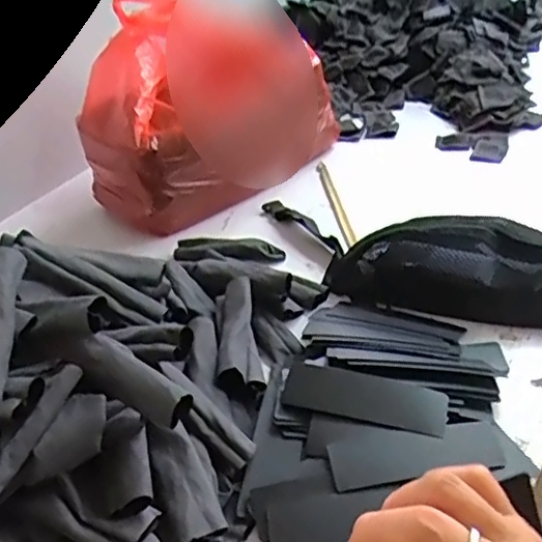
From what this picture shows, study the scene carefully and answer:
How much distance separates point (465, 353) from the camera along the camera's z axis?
62.4cm

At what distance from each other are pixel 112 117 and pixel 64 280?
0.339 metres

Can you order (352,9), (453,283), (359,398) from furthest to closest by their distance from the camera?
(352,9), (453,283), (359,398)

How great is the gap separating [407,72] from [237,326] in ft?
2.358

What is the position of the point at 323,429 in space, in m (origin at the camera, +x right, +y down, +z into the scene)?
(0.047, 0.141, 0.550)

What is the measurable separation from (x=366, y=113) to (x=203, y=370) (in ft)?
2.265

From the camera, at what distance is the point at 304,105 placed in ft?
3.288

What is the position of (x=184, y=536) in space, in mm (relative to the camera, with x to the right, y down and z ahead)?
(-63, 195, 448)

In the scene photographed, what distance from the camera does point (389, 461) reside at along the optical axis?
0.525 metres

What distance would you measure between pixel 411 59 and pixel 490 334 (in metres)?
0.674

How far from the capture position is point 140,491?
451mm

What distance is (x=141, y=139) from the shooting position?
0.824 meters

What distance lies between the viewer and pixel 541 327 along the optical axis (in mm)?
656

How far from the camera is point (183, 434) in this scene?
0.507 meters

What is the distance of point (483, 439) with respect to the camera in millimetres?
545

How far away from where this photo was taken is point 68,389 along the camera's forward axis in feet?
1.490

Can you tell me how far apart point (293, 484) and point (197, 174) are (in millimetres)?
476

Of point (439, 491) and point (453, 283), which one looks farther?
point (453, 283)

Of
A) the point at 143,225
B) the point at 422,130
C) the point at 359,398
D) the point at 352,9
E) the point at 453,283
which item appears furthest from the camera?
the point at 352,9

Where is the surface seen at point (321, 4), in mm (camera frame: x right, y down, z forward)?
(104, -532, 1339)

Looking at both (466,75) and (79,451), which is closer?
(79,451)

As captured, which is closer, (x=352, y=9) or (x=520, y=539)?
(x=520, y=539)

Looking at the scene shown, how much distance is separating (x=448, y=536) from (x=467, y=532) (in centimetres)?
1.1
